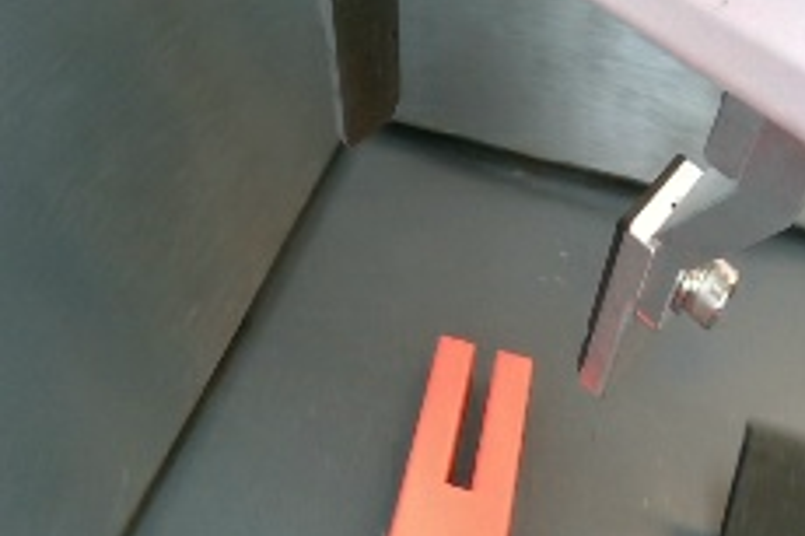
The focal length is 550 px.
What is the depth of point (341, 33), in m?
0.147
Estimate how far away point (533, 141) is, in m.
0.296
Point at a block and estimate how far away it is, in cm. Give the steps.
Pixel: (453, 516)
Opposite edges: (396, 507), (508, 535)
Apparent span = √((508 - 396)² + (535 - 507)²) = 115 px
Real span ≈ 4.0 cm
Depth = focal length · real span / apparent span = 550 · 4.0 / 115 = 19.1 cm
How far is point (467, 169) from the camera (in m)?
0.308
